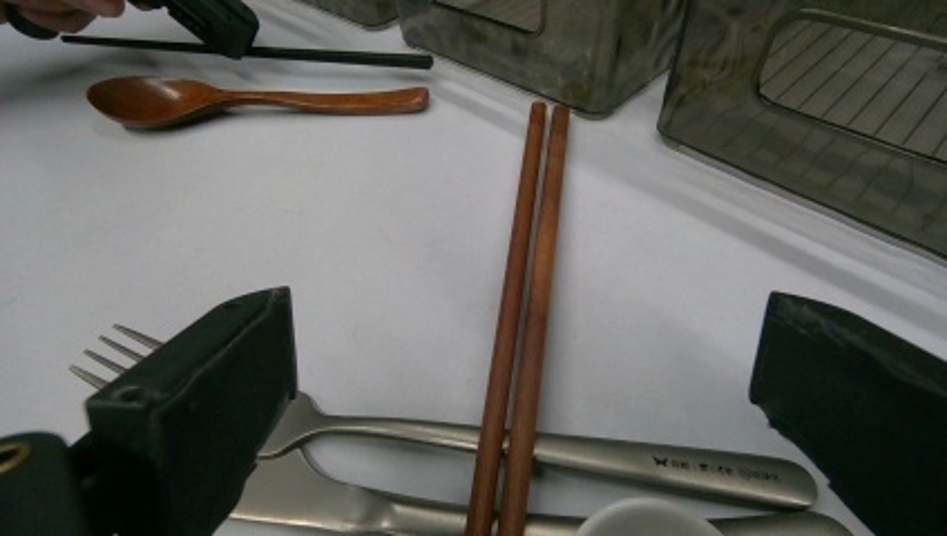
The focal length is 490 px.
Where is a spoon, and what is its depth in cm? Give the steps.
Location: (148, 103)
Edges: (90, 101), (427, 101)
Apparent span = 427 - 90 = 337 px
Real span: about 17.9 cm
Distance from the camera = focal length * real span / apparent span = 490 * 17.9 / 337 = 26.0 cm
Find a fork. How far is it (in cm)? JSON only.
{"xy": [764, 481], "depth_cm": 11.7}
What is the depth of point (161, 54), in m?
0.328
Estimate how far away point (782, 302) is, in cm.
7.7
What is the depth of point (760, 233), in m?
0.173
